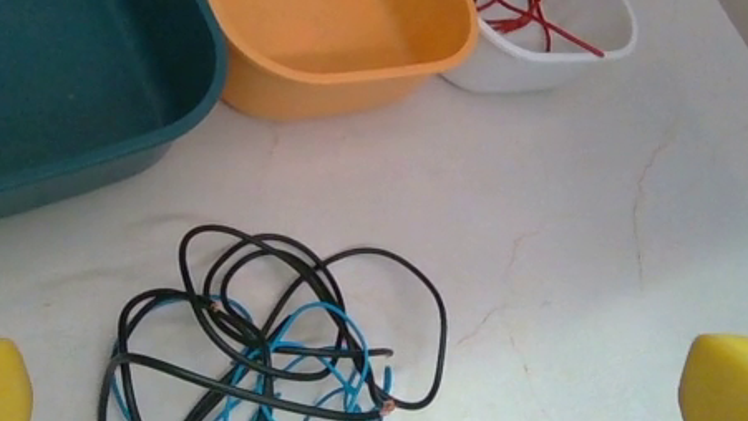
Prompt: Suppose two copies of the teal bin at 19,42 slid sideways at the same speed in opposite directions. Which way, right or left, is the one that exits the photo last going?
A) left
B) right
Response: B)

Prompt: Is the left half of the image free of the part of the teal bin at 19,42?
A) yes
B) no
Response: B)

